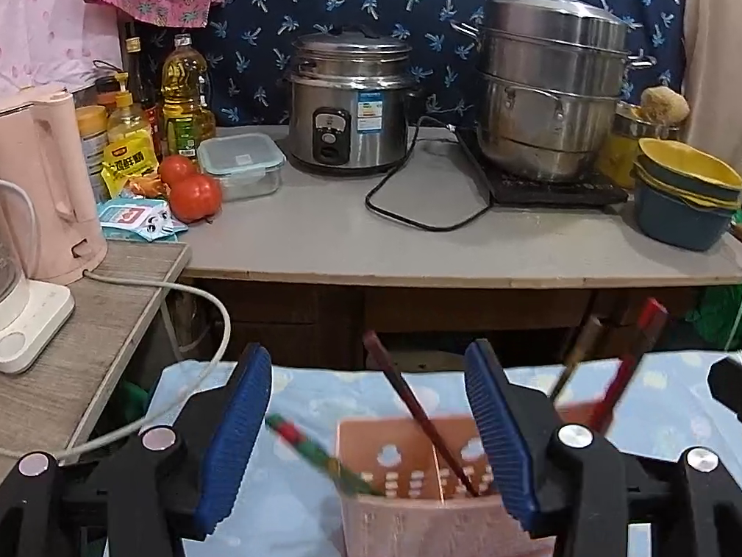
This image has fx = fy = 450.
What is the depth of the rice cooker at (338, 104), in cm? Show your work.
Real size ≈ 23.4 cm
Edge pixels: (287, 104), (409, 104)
Size in pixels = 409 − 287 = 122 px
Depth = focal length × real size / size in pixels = 450 × 23.4 / 122 = 86.3 cm
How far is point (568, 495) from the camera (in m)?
0.064
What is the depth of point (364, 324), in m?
0.772
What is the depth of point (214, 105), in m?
1.140
